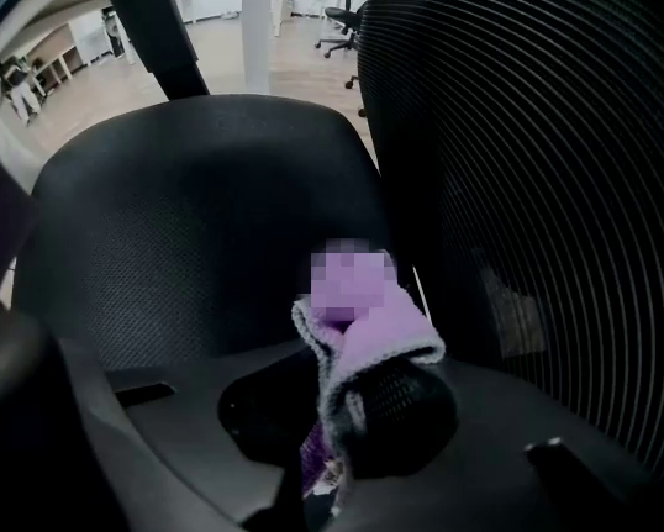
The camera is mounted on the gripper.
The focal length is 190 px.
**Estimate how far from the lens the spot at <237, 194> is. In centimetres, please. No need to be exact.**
Somewhere near 12 cm.

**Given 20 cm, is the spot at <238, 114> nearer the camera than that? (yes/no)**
Yes.

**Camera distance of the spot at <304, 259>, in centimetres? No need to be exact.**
Roughly 12 cm from the viewpoint.

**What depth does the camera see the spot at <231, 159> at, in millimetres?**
Close to 117 mm.

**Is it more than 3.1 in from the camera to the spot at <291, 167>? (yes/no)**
Yes.

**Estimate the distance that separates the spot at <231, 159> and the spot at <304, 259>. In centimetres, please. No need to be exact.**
roughly 9 cm

